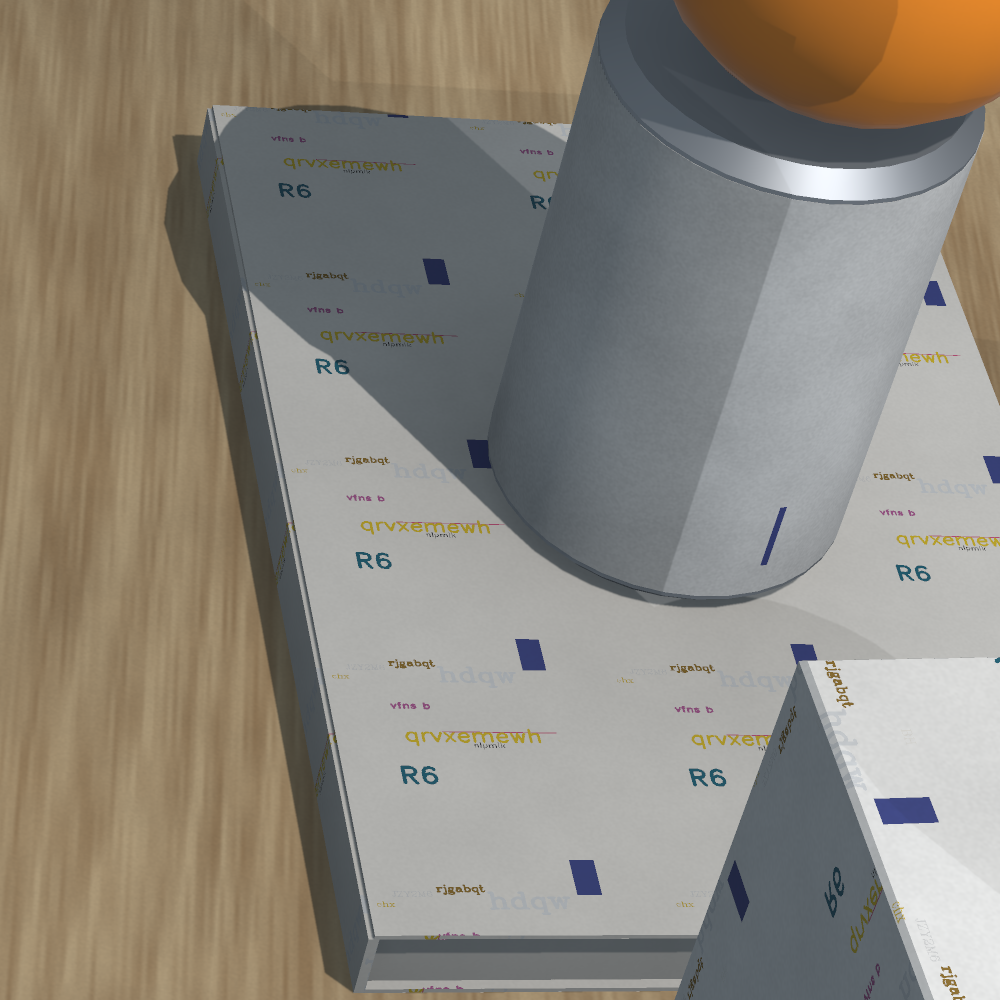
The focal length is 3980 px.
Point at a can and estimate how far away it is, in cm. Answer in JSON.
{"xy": [712, 317], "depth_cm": 73.2}
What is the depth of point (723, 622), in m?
0.783
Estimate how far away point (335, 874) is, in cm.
73.2
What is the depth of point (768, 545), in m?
0.775
